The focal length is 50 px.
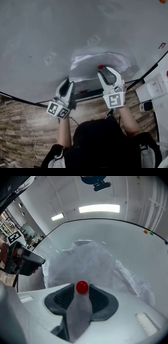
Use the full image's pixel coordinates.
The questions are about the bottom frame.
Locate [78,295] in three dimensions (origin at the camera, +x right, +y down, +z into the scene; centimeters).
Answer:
(-1.2, 8.6, 10.5)

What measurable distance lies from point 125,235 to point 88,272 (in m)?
0.223

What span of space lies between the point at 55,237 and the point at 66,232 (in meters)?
0.097

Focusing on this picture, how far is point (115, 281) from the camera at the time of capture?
0.315 ft

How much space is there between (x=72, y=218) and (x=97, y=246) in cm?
337.5

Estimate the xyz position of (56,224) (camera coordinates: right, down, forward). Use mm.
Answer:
(-2331, -3078, 3378)

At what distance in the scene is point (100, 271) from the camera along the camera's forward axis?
12.2 centimetres

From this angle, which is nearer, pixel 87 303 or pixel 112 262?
pixel 87 303

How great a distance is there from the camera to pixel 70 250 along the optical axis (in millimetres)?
184

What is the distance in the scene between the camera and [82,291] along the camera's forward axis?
4.11 inches

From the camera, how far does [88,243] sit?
0.168m

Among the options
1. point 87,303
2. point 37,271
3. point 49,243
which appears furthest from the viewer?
point 49,243

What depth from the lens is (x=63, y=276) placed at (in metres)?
0.139

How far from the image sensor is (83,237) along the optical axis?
227 mm

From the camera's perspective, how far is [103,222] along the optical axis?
27.6 centimetres

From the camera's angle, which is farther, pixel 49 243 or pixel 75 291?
pixel 49 243

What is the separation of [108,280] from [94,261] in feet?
0.200
